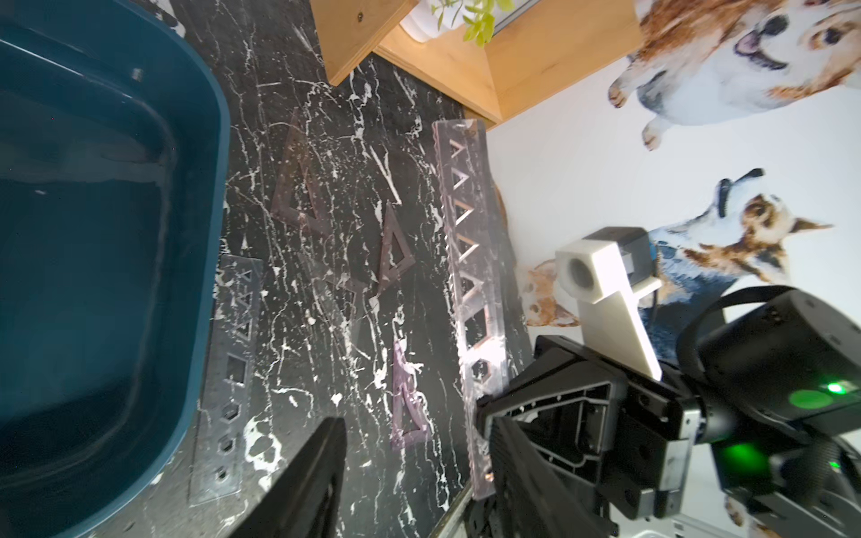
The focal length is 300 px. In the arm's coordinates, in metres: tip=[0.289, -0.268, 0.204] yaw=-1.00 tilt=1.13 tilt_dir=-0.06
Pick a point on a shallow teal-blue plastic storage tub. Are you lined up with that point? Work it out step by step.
Shallow teal-blue plastic storage tub: at (115, 124)
Going straight down, the gripper lands at: (204, 404)
Offset right in the picture ≈ -0.087 m
Offset up in the picture ≈ 0.164 m
Picture right, in the arm's axes = (cos(yaw), sin(yaw)) = (cos(-1.00), sin(-1.00)) = (0.540, -0.841)
Picture up, in the arm's axes = (-sin(yaw), cos(yaw)) = (0.841, 0.540)
Move = offset right × picture right + offset up × picture up = -0.087 × (0.540, -0.841) + 0.164 × (0.841, 0.540) = (0.091, 0.162) m
New position = tip + move = (0.289, -0.268) + (0.091, 0.162) = (0.380, -0.106) m
Distance to move = √(0.091² + 0.162²) = 0.186 m
Lined up (within 0.02 m)? 0.186 ≥ 0.02, so no
